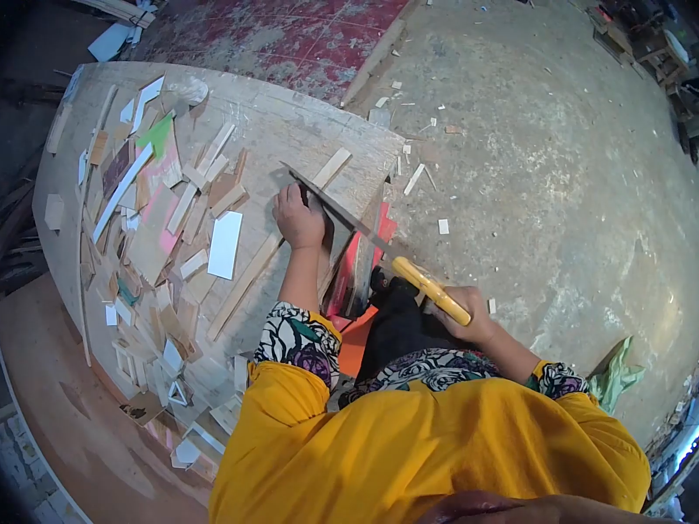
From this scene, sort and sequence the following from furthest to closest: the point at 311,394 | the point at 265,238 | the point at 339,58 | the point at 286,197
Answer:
1. the point at 339,58
2. the point at 265,238
3. the point at 286,197
4. the point at 311,394

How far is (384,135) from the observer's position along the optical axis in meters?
0.457

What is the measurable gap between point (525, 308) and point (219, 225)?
1326 millimetres

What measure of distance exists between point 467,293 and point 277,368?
0.283 metres

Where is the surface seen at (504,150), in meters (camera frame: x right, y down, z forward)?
(0.715, -0.531, 1.027)

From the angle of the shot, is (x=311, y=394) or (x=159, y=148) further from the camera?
(x=159, y=148)

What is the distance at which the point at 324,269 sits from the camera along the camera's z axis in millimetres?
489

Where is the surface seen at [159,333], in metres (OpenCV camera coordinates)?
(-0.498, 0.180, 0.553)

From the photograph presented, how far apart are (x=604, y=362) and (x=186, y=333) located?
2.077m

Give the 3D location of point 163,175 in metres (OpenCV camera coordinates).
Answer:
(-0.461, -0.216, 0.522)

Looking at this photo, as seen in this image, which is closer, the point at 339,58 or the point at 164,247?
the point at 164,247

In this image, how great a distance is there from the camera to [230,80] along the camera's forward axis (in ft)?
1.616

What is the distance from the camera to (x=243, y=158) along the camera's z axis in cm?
49.1

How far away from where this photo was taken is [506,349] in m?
0.336

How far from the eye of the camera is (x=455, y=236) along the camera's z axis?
1.138 m

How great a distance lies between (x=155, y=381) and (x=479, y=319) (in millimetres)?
823

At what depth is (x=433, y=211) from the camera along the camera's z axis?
1.150 metres

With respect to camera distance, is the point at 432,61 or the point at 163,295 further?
the point at 432,61

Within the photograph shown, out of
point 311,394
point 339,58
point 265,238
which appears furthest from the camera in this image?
point 339,58

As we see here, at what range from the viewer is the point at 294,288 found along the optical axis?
0.418 meters

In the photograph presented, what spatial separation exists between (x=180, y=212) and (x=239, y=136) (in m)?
0.214

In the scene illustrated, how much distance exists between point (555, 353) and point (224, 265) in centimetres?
157.5

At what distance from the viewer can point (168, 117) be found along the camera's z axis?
1.705 ft
